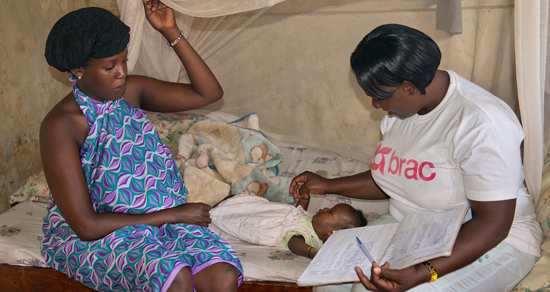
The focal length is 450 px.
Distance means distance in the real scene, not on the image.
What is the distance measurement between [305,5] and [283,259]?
5.62ft

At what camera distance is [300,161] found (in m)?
2.81

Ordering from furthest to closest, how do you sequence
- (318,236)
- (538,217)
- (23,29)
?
1. (23,29)
2. (318,236)
3. (538,217)

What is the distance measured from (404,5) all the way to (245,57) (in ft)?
3.56

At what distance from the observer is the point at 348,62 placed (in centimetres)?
294

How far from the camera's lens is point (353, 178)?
1.83 m

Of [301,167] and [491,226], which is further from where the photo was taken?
[301,167]

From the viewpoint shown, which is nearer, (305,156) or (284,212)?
(284,212)

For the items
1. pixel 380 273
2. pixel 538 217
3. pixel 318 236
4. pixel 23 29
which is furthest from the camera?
pixel 23 29

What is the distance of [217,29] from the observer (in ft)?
8.73

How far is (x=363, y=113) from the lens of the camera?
3036 millimetres

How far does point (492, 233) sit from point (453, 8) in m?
1.33

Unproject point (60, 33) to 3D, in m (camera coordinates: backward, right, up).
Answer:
(-1.46, -0.69, 0.36)

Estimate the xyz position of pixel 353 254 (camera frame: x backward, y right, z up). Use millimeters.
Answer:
(-1424, 247, -339)

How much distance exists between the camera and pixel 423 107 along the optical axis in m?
1.43

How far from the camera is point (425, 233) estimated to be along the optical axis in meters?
1.28

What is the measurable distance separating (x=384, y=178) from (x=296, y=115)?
1.58 metres

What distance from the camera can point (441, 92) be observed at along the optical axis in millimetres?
1408

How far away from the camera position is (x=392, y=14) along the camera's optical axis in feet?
8.67

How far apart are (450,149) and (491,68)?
3.33ft

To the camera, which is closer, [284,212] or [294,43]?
[284,212]

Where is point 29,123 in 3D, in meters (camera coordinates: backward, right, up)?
(-2.70, -1.45, 0.13)

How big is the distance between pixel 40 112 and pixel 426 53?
7.84 ft
